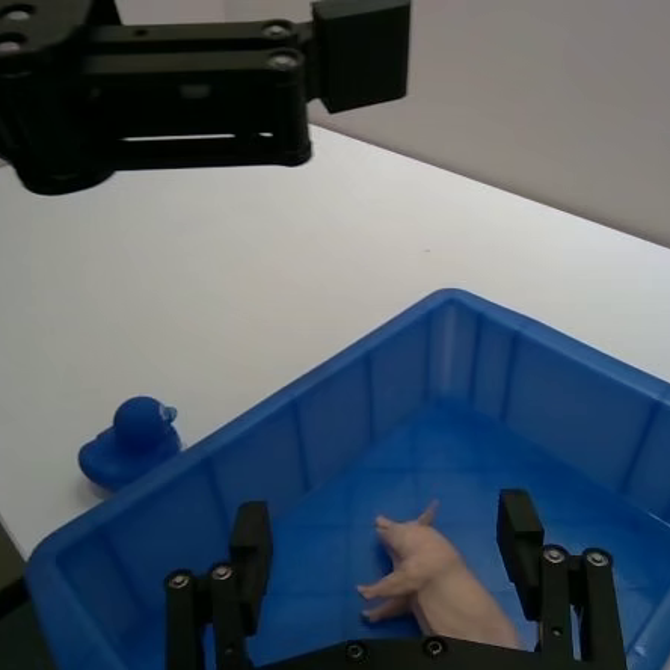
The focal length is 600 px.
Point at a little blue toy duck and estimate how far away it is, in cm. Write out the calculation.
Position in the image: (130, 441)
Edges: (84, 472), (175, 411)
Size in the image = √((175 - 84)² + (472 - 411)²) = 110 px
Physical size ≈ 5.6 cm
Distance = focal length · physical size / size in the image = 600 · 5.6 / 110 = 30.5 cm
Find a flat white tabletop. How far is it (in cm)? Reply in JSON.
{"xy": [190, 302], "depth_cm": 45.6}
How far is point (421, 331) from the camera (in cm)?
32.1
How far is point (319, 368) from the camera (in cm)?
28.3
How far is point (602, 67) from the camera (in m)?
0.47
